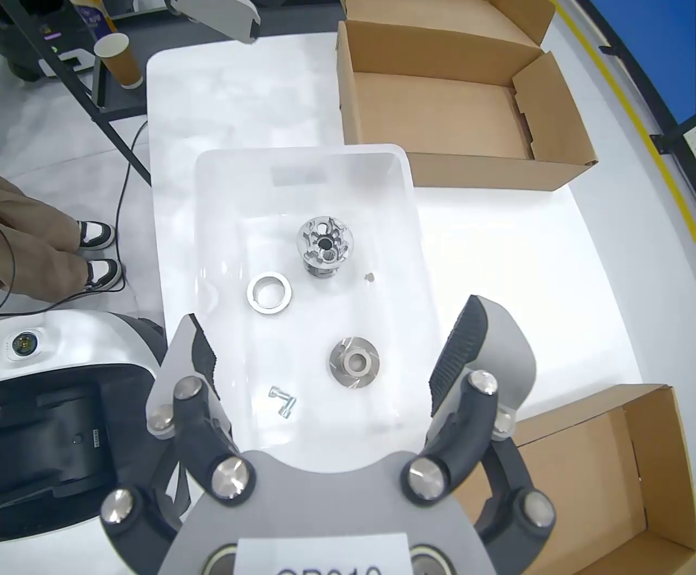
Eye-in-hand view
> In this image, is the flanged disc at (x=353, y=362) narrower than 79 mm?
yes
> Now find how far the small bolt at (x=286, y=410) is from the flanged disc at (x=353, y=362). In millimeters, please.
84 mm
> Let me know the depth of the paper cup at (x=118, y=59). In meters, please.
0.519 m
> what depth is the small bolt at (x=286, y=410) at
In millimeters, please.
266 mm
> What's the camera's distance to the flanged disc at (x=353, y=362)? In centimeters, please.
27.8 cm
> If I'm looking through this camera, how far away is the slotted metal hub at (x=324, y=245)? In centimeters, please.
26.3 cm
